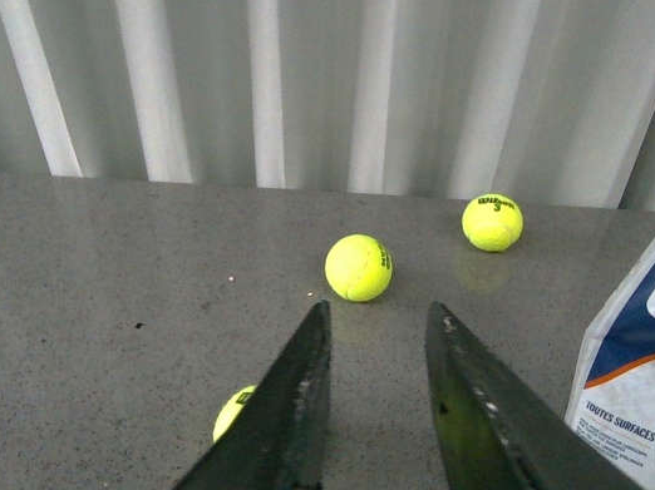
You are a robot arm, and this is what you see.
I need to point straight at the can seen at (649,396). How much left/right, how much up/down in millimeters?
right by 182mm, down by 170mm

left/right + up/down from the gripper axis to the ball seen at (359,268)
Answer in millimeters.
right by 22mm, down by 212mm

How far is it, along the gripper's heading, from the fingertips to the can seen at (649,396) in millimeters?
around 123mm

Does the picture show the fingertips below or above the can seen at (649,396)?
above

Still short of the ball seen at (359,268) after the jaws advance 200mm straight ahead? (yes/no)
yes

